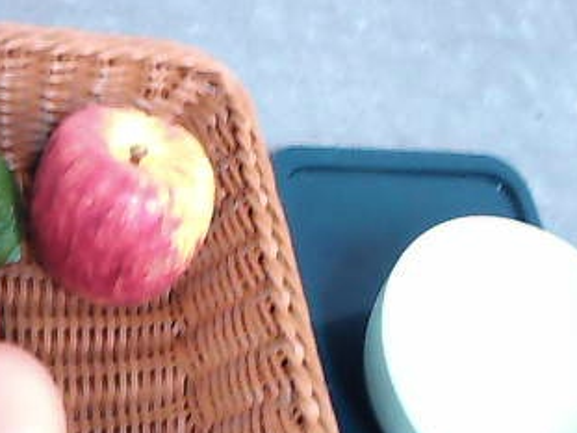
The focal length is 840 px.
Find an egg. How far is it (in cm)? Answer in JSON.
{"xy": [2, 419], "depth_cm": 28.4}
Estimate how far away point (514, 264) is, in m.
0.402
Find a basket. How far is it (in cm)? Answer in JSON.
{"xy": [193, 389], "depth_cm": 35.5}
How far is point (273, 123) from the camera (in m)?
0.452
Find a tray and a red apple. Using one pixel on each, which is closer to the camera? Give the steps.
Tray: at (359, 203), depth ≈ 44.4 cm
Red apple: at (123, 203), depth ≈ 30.1 cm
Depths: 30.1 < 44.4
Answer: red apple
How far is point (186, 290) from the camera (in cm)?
36.8
